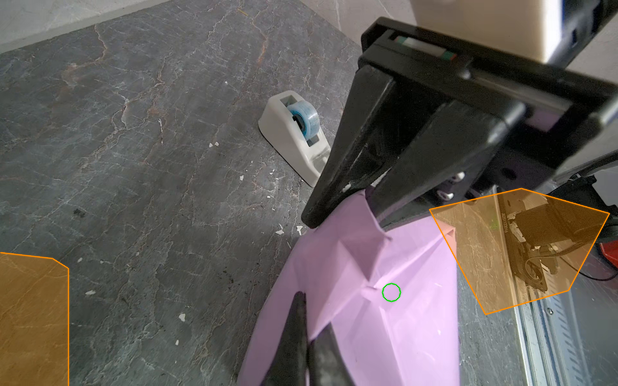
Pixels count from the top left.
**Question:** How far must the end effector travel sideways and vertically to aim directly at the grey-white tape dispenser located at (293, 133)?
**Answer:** left: 15 mm and up: 19 mm

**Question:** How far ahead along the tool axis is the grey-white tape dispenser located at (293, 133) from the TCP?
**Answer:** around 204 mm

